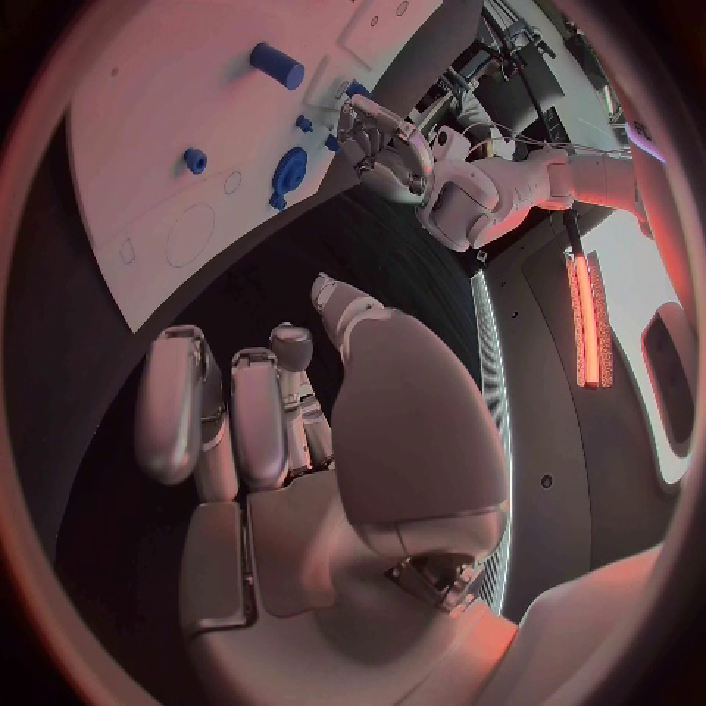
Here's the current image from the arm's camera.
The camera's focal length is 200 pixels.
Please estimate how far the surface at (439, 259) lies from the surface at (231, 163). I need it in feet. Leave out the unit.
7.3
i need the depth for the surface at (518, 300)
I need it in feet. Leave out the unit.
5.2
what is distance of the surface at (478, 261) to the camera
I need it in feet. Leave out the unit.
7.5
